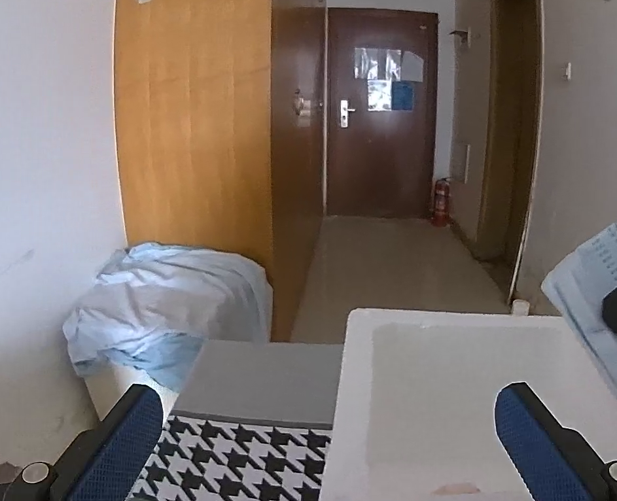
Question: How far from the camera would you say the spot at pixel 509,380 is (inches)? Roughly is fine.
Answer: Roughly 10 inches from the viewpoint.

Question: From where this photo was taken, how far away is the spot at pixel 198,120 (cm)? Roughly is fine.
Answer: 128 centimetres, roughly.

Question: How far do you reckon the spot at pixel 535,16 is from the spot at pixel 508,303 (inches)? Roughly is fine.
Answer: Best guess: 67 inches.

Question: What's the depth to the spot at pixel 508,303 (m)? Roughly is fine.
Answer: I'd say 2.14 metres.

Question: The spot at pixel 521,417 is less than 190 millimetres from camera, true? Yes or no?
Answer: yes

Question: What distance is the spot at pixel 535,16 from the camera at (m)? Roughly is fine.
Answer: About 1.73 metres from the camera.

